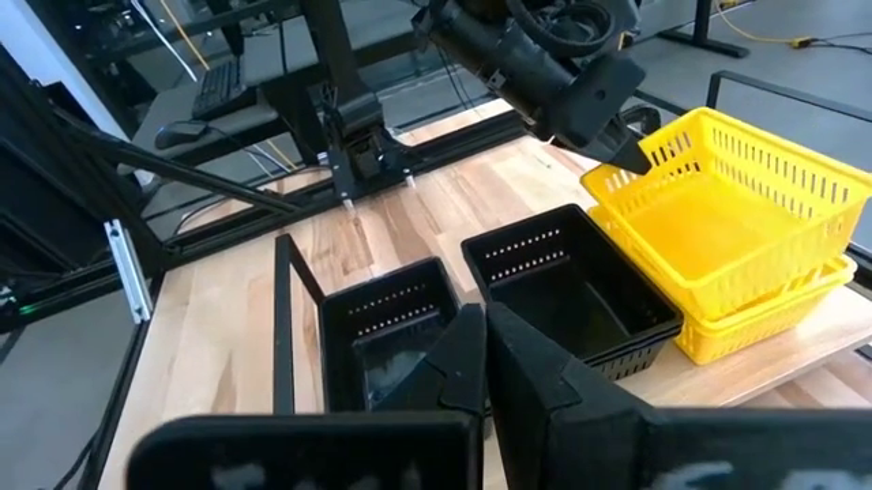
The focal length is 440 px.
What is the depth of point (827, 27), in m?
2.930
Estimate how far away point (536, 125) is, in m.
0.324
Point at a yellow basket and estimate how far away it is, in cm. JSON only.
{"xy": [737, 217], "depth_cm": 38.0}
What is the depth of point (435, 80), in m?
3.719
